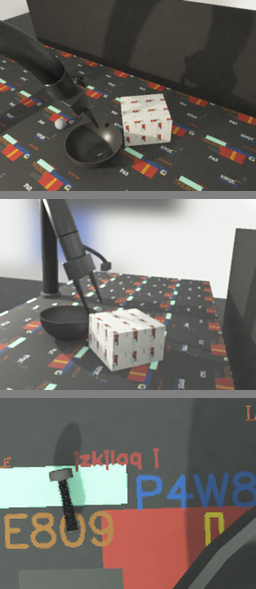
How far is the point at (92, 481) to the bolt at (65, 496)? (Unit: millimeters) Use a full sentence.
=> The point at (92, 481) and the bolt at (65, 496) sit about 14 mm from each other.
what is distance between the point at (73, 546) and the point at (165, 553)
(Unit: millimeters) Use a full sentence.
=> distance from the point at (73, 546) to the point at (165, 553) is roughly 37 mm
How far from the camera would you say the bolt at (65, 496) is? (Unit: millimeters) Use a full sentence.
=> From the viewpoint of this photo, the bolt at (65, 496) is 184 mm away.
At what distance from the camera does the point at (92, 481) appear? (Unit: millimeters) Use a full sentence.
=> As far as I can tell, the point at (92, 481) is 192 mm from the camera.
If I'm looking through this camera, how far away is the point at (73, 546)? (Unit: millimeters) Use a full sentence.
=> The point at (73, 546) appears at a camera distance of 192 mm.
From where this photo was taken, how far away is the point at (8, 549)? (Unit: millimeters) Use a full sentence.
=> The depth of the point at (8, 549) is 188 mm.
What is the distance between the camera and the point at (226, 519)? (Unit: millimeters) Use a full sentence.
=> In this image, the depth of the point at (226, 519) is roughly 200 mm.
